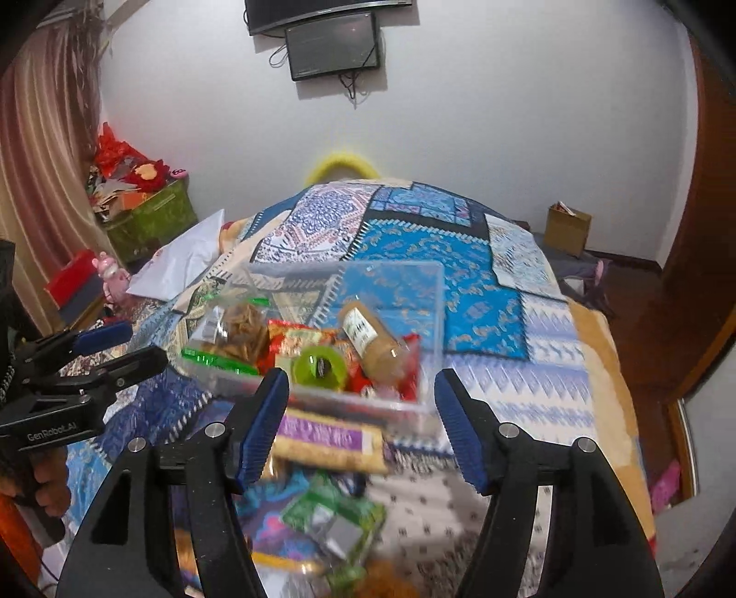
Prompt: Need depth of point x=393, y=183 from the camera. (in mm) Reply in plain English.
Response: Point x=393, y=183 appears at a camera distance of 611 mm.

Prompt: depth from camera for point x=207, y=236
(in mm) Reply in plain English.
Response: The camera is separated from point x=207, y=236 by 836 mm.

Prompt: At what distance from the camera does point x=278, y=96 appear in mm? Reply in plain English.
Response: The distance between the lens and point x=278, y=96 is 1042 mm.

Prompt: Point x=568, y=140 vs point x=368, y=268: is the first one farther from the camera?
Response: yes

